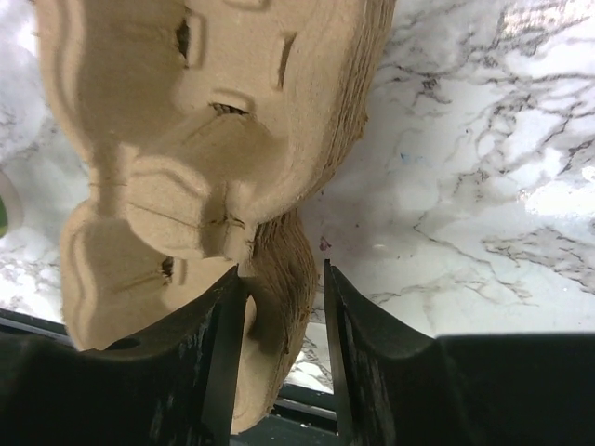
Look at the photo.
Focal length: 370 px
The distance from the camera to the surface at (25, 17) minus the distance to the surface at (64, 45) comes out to 115 mm.
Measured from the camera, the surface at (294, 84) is 100 mm away.
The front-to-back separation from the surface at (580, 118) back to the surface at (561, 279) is 22 mm.
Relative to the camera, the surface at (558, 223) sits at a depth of 154 mm.
